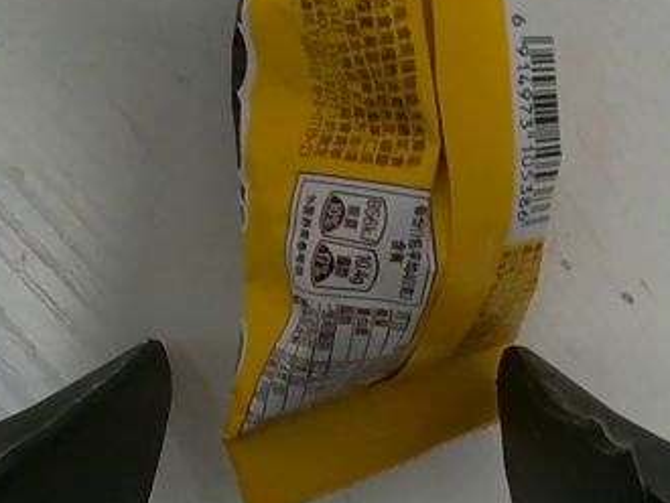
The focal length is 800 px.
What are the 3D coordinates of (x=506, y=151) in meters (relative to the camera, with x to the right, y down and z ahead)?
(0.024, -0.014, 0.110)

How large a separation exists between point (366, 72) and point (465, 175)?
0.020 metres

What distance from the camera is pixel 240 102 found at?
0.114m

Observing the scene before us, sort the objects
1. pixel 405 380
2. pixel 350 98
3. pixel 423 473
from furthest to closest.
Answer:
pixel 423 473 > pixel 405 380 > pixel 350 98

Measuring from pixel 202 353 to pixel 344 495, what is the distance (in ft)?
0.135

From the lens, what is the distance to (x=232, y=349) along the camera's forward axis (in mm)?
149

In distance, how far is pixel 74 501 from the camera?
0.100 meters

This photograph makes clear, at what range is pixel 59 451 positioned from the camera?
9.6 centimetres

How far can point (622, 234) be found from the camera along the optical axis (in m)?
0.151

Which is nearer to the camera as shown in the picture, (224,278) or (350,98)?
(350,98)

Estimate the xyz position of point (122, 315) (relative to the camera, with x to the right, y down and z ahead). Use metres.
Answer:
(-0.039, 0.012, 0.146)

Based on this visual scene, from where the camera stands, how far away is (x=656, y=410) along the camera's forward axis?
16.0cm

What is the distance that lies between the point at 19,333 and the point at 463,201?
0.085m

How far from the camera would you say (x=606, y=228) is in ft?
0.493

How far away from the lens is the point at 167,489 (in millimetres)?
155

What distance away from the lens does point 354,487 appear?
0.519 feet

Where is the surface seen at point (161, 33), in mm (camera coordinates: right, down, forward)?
(-29, -37, 135)

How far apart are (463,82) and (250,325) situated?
0.047m

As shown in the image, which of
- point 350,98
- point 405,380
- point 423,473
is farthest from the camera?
point 423,473

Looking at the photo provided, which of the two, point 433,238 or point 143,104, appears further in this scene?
point 143,104

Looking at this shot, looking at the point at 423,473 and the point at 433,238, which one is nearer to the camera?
the point at 433,238

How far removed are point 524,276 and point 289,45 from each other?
50mm
